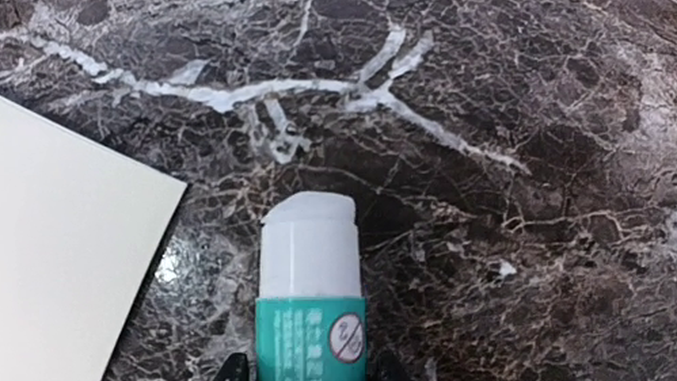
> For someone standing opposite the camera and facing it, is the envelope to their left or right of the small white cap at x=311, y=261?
Right.
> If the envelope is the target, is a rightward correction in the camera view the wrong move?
Yes.
